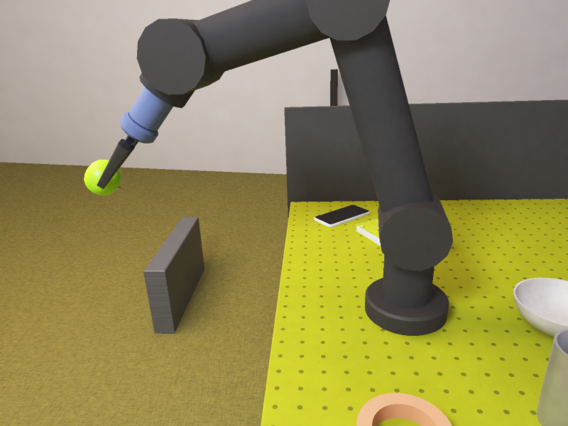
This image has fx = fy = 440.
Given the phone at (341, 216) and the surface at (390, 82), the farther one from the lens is the phone at (341, 216).
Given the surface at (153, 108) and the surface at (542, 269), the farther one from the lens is the surface at (542, 269).
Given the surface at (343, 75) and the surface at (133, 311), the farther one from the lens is the surface at (133, 311).
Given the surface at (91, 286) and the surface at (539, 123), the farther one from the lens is the surface at (91, 286).
